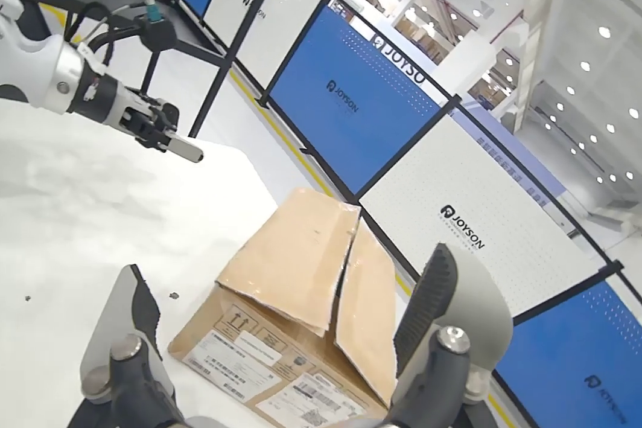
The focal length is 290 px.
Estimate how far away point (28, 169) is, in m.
0.406
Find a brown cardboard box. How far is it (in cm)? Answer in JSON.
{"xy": [312, 360], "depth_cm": 30.1}
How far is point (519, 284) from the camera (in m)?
2.043
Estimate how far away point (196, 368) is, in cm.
36.9
